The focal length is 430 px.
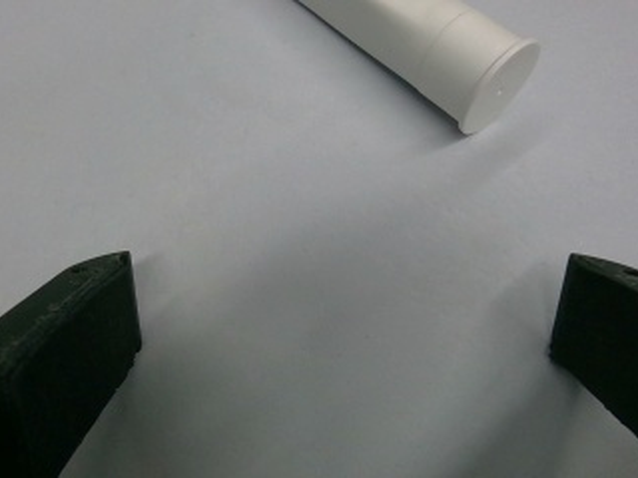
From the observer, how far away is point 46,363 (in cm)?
5.9

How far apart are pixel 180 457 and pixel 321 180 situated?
76 mm

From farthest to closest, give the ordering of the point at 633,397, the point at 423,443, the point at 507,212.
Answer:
1. the point at 507,212
2. the point at 423,443
3. the point at 633,397

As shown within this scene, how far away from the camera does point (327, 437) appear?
0.304 ft

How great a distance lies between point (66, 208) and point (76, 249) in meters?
0.014

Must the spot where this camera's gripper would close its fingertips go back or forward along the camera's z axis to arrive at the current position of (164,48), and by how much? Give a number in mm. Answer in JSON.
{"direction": "forward", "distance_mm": 28}

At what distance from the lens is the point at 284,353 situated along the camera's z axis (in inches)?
3.93

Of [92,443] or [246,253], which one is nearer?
[92,443]

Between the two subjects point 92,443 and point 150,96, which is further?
point 150,96

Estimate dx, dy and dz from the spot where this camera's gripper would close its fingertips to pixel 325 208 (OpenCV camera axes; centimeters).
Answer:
(-0.5, -1.6, 0.3)

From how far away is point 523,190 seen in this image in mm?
120

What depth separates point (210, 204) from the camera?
117 mm

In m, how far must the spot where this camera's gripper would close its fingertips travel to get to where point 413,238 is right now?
0.020

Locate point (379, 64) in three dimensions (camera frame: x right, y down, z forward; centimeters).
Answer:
(2.0, -5.6, 14.0)

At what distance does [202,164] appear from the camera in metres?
0.122

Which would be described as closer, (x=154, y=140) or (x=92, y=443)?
(x=92, y=443)

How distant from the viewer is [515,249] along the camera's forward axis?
11.2cm

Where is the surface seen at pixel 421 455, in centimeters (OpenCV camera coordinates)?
(2.2, 4.6, 9.1)

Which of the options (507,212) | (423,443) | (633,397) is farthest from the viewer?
(507,212)

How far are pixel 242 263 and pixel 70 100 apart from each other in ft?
0.259

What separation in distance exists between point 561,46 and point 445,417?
126 mm

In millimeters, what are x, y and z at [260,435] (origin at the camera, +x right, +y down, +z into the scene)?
(-13, 42, 92)

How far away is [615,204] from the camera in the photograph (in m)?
0.119

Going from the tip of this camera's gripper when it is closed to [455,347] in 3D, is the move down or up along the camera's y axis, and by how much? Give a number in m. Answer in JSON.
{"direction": "down", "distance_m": 0.018}

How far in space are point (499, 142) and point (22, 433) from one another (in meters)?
0.128

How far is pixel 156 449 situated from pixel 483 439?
0.229 feet

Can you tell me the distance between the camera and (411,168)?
123 mm
